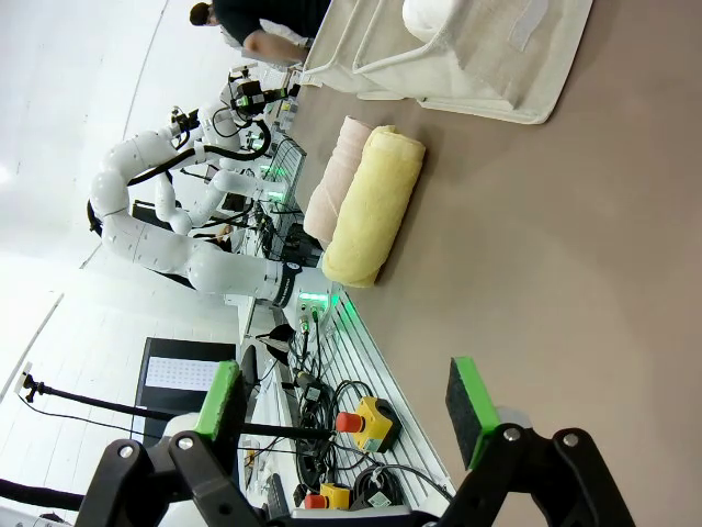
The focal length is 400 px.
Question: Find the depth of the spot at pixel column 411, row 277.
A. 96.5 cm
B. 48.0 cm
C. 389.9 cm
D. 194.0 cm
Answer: B

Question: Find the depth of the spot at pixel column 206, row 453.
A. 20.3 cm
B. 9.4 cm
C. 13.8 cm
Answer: B

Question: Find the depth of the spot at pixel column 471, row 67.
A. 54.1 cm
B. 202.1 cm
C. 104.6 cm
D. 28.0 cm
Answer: D

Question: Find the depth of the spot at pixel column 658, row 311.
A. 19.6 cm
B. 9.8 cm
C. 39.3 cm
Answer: A

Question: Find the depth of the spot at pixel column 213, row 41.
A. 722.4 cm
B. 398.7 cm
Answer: B

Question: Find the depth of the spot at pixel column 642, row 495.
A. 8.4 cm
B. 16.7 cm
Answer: B

